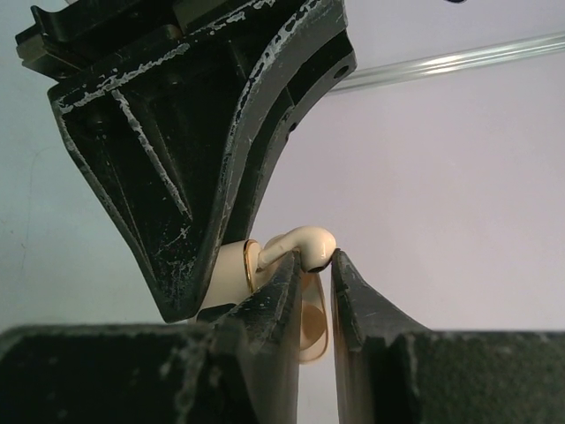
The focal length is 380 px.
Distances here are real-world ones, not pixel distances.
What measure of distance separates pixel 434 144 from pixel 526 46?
0.30 m

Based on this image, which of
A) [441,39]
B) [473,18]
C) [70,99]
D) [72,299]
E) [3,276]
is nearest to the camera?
[70,99]

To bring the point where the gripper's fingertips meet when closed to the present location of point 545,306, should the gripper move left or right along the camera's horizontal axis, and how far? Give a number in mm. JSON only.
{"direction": "right", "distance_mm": 436}

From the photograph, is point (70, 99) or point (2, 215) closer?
point (70, 99)

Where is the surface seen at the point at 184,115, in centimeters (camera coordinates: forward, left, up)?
(13.4, 3.3, 3.3)

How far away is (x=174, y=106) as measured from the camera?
134mm

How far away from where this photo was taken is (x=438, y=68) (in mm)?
806

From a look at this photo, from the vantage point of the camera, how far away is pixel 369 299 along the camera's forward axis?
0.304 ft

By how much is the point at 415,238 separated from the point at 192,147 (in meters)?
0.65

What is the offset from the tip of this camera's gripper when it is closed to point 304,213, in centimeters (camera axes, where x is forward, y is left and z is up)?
(64.5, -3.4, 1.5)

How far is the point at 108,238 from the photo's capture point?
1.901ft

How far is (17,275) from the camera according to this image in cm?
42.9

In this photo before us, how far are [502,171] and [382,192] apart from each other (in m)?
0.23

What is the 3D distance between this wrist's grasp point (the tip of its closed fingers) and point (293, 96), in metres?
0.07

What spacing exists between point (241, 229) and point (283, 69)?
0.06 metres

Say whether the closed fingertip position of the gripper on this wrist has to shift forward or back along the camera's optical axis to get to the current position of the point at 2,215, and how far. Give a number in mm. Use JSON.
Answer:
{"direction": "forward", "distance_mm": 276}

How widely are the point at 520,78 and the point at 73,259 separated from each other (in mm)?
871

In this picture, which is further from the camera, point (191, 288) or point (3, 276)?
point (3, 276)

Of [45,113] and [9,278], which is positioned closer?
[9,278]

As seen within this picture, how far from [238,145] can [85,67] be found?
0.06 meters

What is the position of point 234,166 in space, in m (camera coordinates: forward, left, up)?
(0.127, 0.015, 0.015)

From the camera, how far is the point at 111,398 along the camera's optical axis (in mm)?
32

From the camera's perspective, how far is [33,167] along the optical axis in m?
0.47

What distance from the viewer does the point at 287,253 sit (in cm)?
14.0

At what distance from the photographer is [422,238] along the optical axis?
0.70m

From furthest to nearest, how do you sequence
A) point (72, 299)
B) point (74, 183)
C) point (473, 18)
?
point (473, 18), point (74, 183), point (72, 299)

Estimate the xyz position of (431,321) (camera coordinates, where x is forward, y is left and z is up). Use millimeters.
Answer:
(655, -265, -196)
